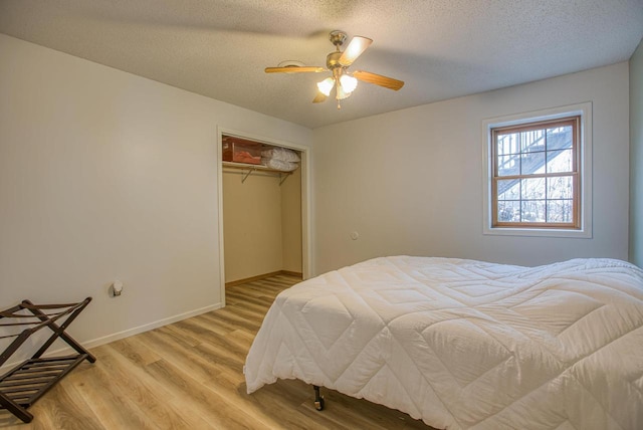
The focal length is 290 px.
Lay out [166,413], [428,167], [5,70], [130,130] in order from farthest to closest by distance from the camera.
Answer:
1. [428,167]
2. [130,130]
3. [5,70]
4. [166,413]

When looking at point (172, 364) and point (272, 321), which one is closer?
point (272, 321)

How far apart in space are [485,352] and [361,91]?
2826mm

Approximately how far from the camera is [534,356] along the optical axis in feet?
3.59

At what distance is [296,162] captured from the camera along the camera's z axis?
489cm

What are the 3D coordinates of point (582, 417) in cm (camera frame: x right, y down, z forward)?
(88, 69, 100)

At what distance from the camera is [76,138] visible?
242 centimetres

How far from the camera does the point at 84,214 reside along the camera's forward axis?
246 centimetres

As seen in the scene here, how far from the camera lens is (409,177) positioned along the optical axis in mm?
3811

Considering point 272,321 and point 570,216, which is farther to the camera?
point 570,216

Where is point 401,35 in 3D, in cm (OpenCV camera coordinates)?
(59, -133, 218)

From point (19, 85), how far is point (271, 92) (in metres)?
2.01

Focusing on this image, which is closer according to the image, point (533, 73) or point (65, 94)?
point (65, 94)

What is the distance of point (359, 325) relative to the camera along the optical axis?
4.84 ft

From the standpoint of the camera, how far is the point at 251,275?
15.8 feet

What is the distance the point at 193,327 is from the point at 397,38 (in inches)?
124

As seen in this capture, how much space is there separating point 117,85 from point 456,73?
3146 millimetres

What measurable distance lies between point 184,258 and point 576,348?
125 inches

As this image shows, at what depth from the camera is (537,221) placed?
3197 millimetres

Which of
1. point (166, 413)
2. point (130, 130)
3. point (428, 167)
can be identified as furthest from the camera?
point (428, 167)

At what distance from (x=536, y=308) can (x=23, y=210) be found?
3.30 metres

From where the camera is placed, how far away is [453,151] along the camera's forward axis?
3.50 meters

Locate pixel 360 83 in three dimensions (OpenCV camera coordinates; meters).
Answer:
(0.40, -1.37, 3.06)
